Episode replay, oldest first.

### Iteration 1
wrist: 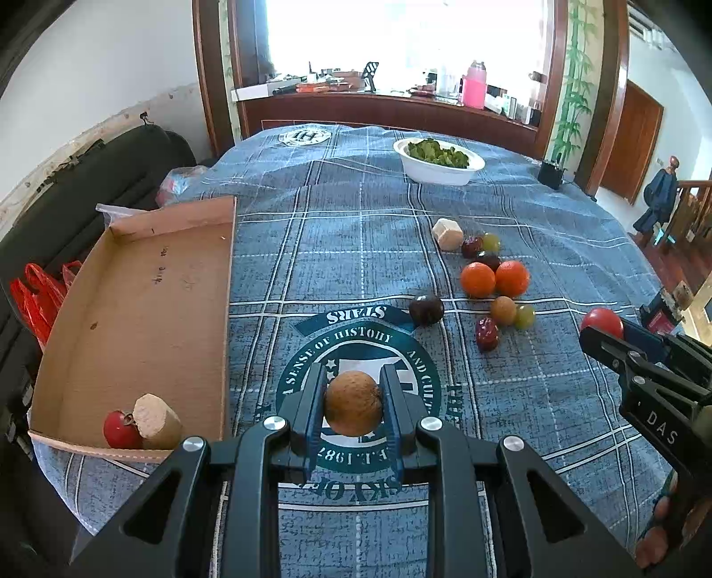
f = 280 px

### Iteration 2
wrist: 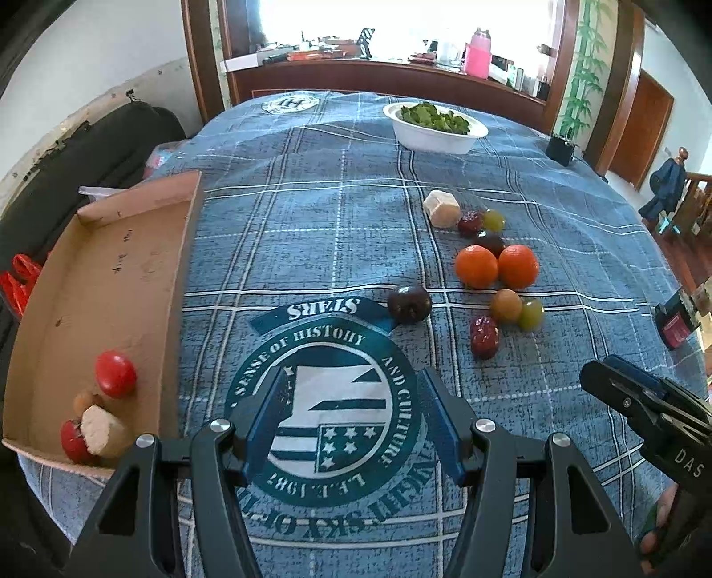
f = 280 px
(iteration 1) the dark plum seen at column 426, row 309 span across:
29 mm
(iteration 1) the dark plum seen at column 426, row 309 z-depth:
212 mm
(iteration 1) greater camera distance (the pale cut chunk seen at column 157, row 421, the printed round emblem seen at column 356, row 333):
the printed round emblem
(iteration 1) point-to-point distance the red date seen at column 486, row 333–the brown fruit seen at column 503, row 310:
32 mm
